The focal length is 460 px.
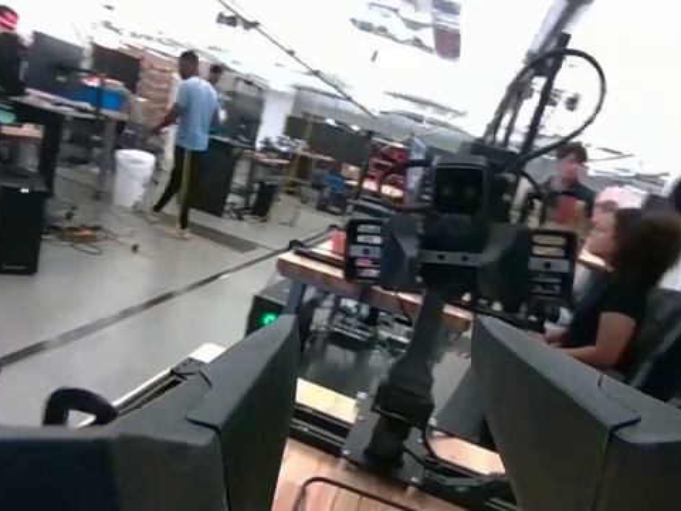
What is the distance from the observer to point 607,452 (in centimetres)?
5.9

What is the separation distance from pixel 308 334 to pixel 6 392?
1391mm

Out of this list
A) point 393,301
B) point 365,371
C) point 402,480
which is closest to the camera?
point 402,480

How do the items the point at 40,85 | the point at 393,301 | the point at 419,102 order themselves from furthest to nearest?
the point at 419,102, the point at 40,85, the point at 393,301

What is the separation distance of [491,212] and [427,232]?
0.204ft

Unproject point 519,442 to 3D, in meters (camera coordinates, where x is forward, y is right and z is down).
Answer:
(0.082, 0.033, 0.034)

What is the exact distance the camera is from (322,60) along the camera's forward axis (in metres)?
5.441

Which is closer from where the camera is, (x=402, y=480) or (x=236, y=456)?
(x=236, y=456)

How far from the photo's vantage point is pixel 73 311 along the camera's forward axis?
2.780m

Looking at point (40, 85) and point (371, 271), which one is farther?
point (40, 85)

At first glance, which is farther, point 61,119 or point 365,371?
point 61,119

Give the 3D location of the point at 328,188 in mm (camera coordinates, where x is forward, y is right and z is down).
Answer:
(5734, -148, -838)

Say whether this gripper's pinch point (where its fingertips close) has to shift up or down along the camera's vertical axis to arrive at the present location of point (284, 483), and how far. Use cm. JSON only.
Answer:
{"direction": "down", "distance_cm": 29.6}

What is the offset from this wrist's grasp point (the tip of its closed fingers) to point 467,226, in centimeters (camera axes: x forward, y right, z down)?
(27.2, 9.4, -4.4)

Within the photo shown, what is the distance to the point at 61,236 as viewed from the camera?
3861mm

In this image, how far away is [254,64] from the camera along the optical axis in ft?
18.232

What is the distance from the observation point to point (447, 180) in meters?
0.383

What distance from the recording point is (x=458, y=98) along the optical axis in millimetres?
5259

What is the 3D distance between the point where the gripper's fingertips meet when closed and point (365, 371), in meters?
2.655

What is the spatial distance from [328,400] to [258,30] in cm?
556.2

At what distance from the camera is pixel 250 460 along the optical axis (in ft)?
0.224

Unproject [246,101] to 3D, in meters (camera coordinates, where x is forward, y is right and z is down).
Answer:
(5.613, -1.146, -1.873)

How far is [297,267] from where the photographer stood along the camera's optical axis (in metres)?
1.851

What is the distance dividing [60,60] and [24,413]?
3.093m

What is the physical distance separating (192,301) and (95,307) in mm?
674

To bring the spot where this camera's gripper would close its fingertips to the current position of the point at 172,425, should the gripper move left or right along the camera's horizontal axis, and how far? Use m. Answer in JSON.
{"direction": "left", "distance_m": 0.034}

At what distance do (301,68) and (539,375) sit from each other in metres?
5.884
